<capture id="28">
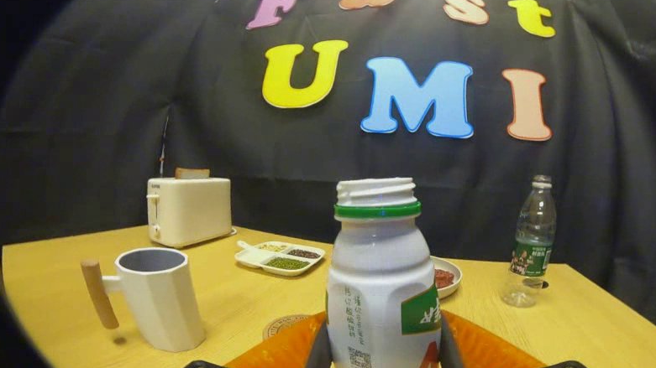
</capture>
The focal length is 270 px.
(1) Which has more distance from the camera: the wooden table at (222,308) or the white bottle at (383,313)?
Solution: wooden table
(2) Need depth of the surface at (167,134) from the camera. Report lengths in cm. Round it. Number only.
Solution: 91
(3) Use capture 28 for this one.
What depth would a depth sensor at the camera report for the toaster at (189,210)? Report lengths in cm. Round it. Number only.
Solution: 54
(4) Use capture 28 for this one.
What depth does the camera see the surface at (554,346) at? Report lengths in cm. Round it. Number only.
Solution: 16
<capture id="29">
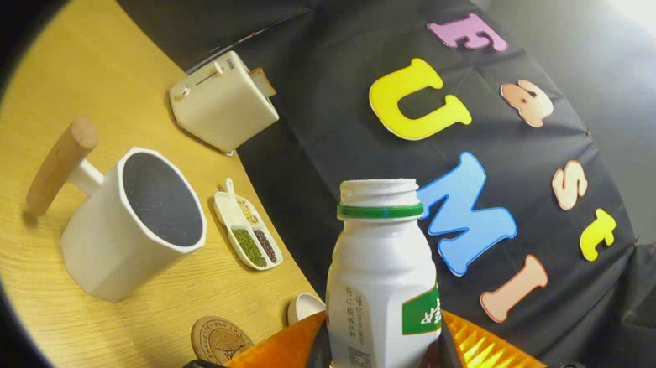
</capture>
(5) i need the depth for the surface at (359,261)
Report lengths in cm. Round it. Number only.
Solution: 10
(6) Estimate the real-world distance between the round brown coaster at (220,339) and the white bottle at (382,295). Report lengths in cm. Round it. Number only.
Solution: 20
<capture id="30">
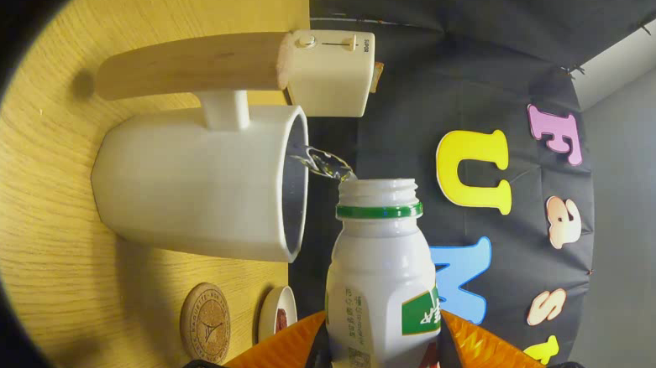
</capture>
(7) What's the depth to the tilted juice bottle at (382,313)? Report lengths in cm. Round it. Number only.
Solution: 9
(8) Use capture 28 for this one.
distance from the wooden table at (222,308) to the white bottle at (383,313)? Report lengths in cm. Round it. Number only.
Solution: 27
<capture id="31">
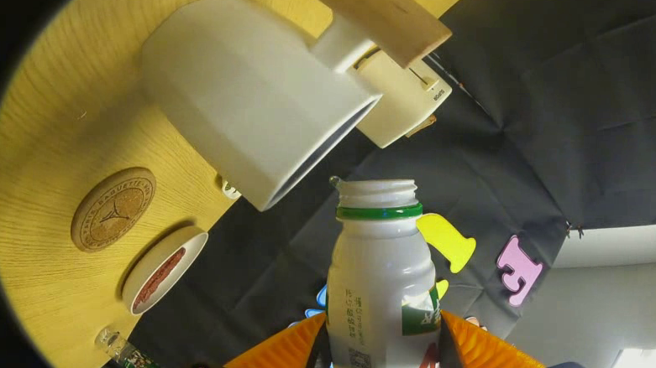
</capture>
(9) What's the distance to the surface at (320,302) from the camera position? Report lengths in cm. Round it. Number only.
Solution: 65
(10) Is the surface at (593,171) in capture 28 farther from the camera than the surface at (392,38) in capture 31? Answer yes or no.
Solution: yes
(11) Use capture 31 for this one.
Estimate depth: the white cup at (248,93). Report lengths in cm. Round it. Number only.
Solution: 9
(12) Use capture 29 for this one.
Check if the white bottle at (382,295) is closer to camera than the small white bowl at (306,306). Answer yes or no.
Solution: yes
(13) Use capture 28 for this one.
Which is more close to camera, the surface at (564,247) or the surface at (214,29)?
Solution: surface at (564,247)
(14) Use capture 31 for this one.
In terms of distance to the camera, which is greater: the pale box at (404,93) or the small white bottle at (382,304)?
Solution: pale box
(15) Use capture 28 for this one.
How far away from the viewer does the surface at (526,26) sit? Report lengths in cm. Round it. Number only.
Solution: 57
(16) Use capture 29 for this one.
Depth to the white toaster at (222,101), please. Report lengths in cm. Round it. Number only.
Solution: 43
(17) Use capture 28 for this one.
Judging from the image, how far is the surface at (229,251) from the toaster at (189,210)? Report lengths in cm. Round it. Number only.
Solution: 14
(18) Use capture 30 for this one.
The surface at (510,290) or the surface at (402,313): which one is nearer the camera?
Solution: surface at (402,313)
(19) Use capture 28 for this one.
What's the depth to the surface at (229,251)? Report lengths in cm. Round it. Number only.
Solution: 52
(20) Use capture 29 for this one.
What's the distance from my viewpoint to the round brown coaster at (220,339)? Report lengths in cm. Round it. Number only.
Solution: 20
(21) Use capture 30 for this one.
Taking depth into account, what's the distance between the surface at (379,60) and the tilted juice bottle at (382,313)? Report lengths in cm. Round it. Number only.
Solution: 82
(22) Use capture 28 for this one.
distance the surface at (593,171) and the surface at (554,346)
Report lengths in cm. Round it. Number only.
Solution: 63
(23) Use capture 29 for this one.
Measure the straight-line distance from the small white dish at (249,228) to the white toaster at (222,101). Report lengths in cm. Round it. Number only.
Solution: 25
